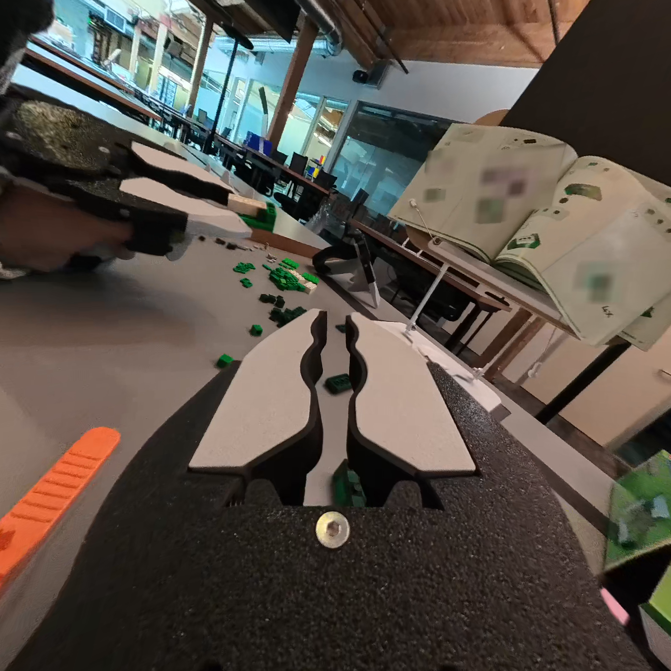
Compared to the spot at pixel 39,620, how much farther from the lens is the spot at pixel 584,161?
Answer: ~0.27m
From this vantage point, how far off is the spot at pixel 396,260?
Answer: ~2.04m
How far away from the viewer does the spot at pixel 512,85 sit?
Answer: ~3.39m
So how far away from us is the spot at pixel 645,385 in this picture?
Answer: ~2.62m
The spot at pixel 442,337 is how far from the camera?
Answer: ~3.40m
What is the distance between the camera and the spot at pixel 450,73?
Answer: ~3.92m
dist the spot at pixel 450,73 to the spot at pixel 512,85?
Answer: ~0.99m
